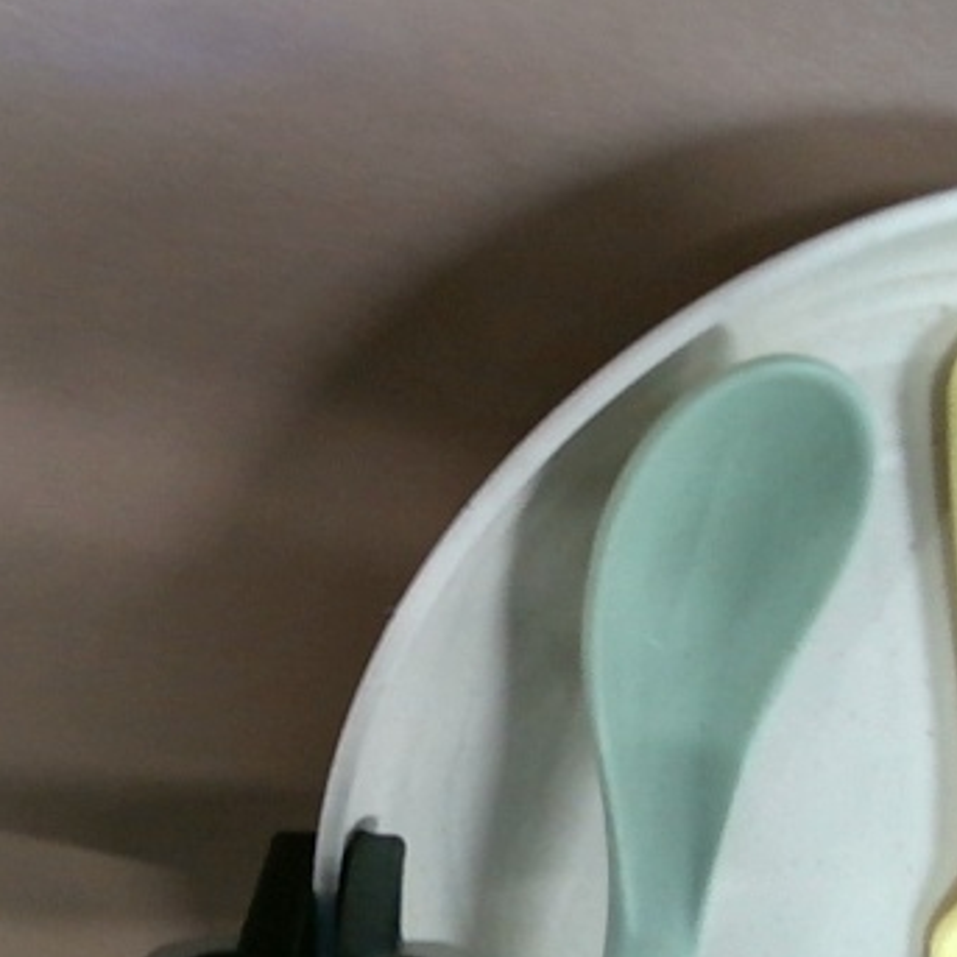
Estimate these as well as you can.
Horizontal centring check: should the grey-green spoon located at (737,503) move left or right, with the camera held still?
Left.
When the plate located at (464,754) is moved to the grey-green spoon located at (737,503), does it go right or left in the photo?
Right.
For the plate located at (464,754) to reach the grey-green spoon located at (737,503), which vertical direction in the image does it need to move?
Up.
